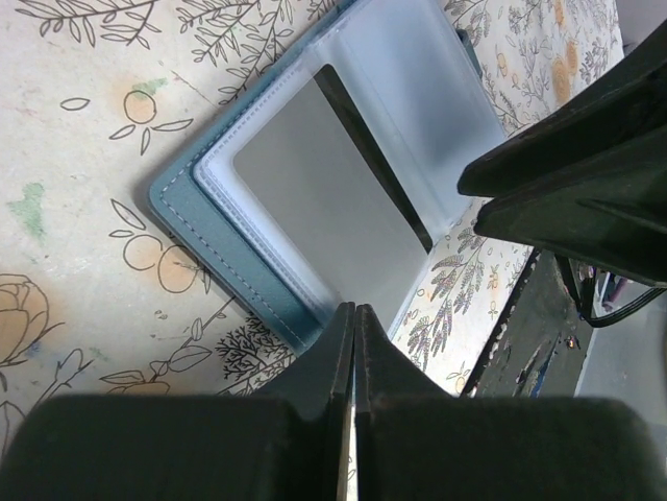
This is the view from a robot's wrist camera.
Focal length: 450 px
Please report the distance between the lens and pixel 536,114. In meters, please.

0.299 metres.

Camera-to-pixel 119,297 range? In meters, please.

0.111 metres.

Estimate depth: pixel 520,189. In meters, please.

0.153 metres.

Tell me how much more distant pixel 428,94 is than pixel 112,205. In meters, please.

0.069 metres.

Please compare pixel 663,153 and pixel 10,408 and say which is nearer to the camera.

Pixel 10,408.

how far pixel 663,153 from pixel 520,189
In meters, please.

0.043 metres.

